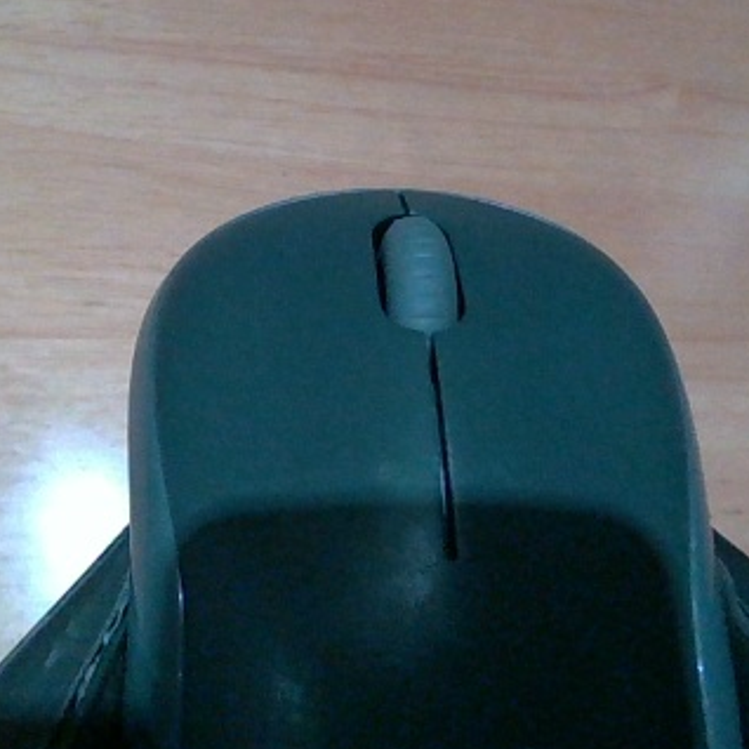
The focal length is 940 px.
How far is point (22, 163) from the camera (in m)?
0.174
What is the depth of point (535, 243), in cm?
10.2
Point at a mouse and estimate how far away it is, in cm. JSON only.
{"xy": [432, 663], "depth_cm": 7.3}
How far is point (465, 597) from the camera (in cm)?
7.5
